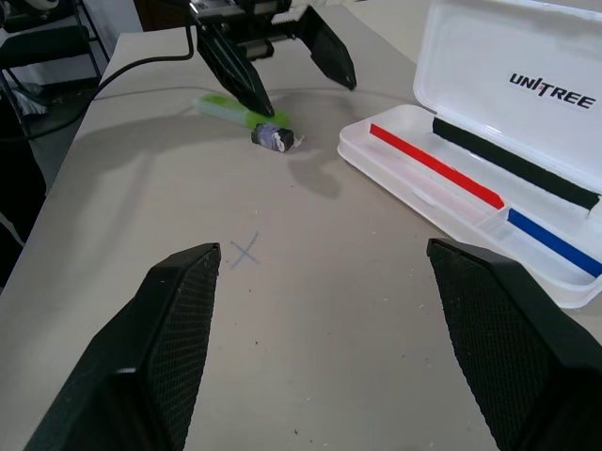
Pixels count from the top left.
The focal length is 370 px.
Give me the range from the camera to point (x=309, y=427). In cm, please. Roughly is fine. The depth is 16 cm.
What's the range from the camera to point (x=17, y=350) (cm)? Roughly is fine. 20 cm.
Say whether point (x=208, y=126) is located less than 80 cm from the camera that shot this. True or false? true
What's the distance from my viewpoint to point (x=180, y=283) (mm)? 73 mm.
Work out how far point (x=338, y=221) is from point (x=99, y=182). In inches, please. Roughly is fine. Best guess: 8 in.
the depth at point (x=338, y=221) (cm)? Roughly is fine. Approximately 26 cm.
